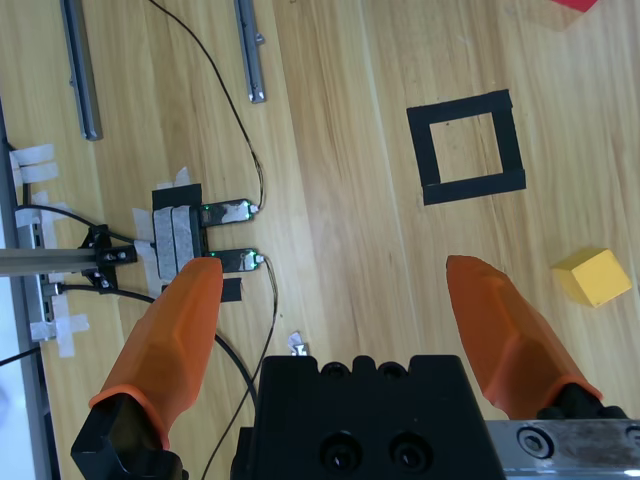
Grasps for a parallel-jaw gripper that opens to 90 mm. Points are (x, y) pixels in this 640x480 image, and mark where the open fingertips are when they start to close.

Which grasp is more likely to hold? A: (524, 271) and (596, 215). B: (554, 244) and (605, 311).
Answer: B

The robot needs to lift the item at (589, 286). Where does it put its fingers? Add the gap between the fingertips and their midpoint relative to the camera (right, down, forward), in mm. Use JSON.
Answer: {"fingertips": [[576, 316], [588, 235]], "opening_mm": 80, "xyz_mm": [254, 27, 375]}

